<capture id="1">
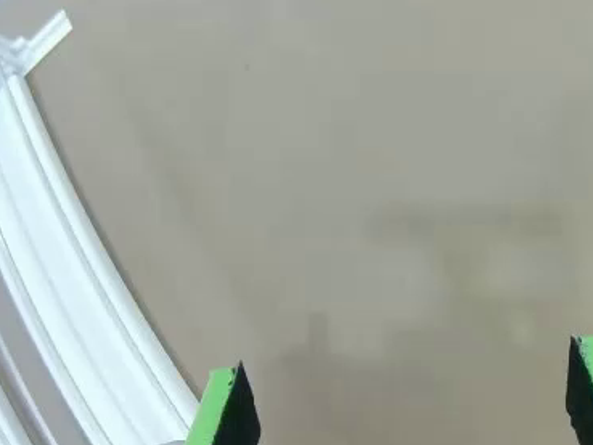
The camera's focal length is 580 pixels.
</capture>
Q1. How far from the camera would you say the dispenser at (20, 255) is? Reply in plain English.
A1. It's 0.304 metres away.

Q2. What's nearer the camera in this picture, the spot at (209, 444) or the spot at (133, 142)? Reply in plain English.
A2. It's the spot at (209, 444).

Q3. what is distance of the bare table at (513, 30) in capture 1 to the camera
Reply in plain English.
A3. It's 0.240 metres away.

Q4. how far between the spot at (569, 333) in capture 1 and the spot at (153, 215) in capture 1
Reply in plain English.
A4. The distance is about 0.201 metres.

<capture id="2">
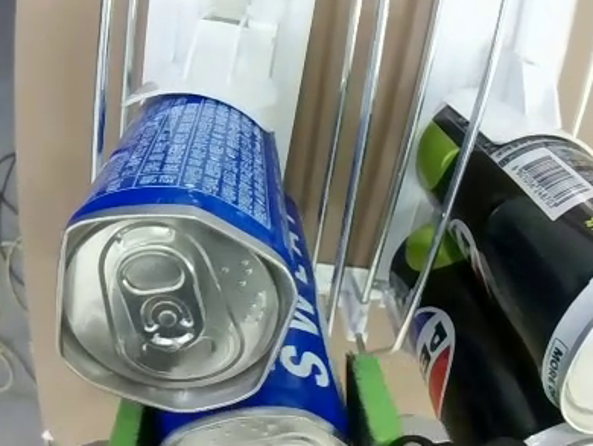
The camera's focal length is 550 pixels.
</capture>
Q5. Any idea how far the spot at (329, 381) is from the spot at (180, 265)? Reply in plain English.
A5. ~0.054 metres

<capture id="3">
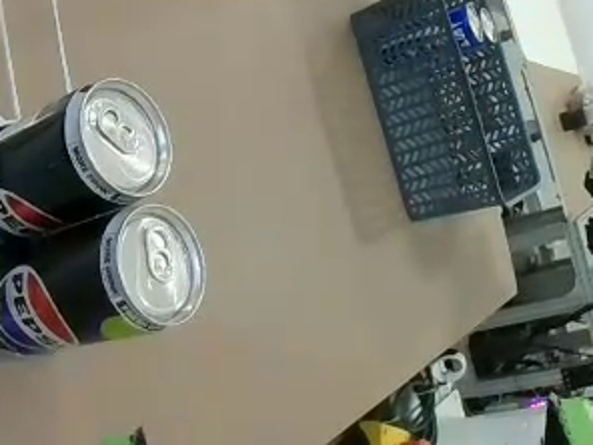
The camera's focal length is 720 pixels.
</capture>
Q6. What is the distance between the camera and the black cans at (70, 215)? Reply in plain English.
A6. Its depth is about 0.318 metres.

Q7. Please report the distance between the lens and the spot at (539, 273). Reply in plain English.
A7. Maybe 3.027 metres.

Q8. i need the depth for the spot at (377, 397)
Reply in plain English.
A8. I'd say 0.735 metres.

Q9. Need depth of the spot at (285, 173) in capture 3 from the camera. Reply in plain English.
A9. Its depth is about 0.693 metres.

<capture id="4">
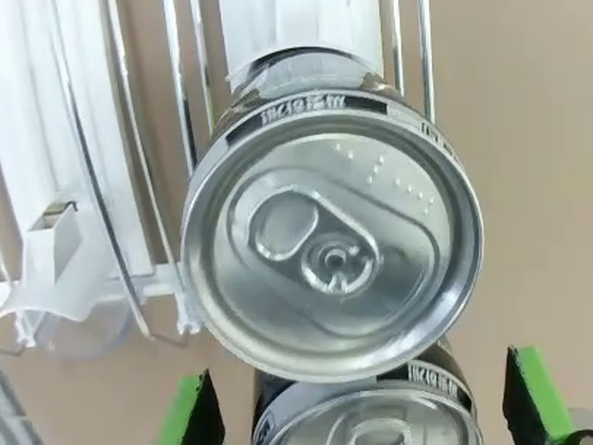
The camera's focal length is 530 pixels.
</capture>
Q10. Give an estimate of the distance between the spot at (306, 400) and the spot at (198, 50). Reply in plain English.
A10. approx 0.160 metres

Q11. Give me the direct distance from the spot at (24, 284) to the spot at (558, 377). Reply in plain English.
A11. Approximately 0.306 metres.

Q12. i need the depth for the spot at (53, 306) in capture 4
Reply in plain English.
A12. Looks like 0.183 metres.

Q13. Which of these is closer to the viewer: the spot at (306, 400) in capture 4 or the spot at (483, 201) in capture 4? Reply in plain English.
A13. It looks like the spot at (306, 400) in capture 4 is nearer.

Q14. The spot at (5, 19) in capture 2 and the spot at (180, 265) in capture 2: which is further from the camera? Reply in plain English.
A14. Probably the spot at (5, 19) in capture 2.

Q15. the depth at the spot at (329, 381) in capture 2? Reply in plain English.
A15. Depth: 0.133 metres.

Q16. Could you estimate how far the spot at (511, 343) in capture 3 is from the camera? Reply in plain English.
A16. Somewhere near 3.111 metres.

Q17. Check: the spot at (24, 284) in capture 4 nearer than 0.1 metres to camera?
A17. No.

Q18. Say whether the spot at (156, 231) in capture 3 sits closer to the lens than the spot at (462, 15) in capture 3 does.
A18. Yes.

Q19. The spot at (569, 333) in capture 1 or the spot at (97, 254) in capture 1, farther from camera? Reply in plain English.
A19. My answer is the spot at (97, 254) in capture 1.

